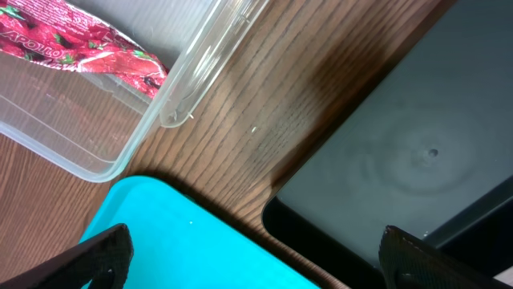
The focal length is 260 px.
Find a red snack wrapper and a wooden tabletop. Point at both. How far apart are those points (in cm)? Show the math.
Red snack wrapper: at (72, 40), depth ≈ 19.3 cm
Wooden tabletop: at (256, 95), depth ≈ 22.6 cm
Gap in the image plane ≈ 14.3 cm
Depth gap = 22.6 - 19.3 = 3.3 cm
Straight-line distance = √(gap in the image plane² + depth gap²) = √(14.3² + 3.3²) = 14.7 cm
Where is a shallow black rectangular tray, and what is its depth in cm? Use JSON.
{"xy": [417, 152], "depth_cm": 22.3}
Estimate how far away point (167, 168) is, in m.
0.27
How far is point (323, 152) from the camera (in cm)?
23.4
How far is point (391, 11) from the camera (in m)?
0.19
